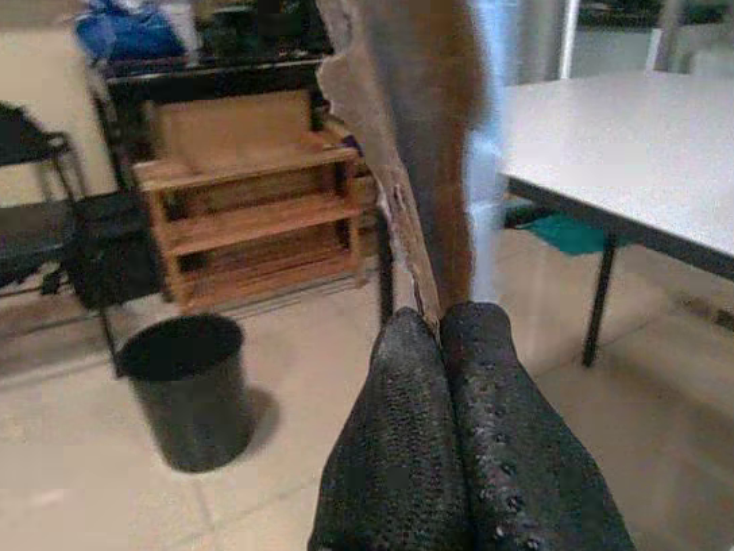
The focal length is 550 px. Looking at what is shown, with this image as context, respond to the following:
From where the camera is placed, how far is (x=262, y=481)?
1.020 m

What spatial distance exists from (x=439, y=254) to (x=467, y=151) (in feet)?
0.059

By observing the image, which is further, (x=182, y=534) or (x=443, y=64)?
(x=182, y=534)

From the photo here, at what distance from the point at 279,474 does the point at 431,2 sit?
3.444 feet

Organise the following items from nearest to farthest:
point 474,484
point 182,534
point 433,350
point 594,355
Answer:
point 474,484
point 433,350
point 182,534
point 594,355

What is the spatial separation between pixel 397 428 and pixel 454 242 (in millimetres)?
40

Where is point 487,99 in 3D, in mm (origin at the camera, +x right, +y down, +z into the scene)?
(22, -32, 101)

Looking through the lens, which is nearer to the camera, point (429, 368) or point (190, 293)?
point (429, 368)

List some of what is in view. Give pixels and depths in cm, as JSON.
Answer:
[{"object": "black bin", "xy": [188, 388], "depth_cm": 93.6}]

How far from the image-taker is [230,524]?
0.940 meters

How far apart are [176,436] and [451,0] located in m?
1.039

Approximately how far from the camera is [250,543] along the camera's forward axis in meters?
0.906

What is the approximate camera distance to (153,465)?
1071 mm

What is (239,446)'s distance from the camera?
1.078 m

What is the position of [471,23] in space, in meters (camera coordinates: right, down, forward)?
(0.017, -0.040, 0.087)

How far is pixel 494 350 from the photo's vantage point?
0.080m

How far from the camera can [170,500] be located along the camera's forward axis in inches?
39.11

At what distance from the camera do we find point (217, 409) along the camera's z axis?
99.3cm
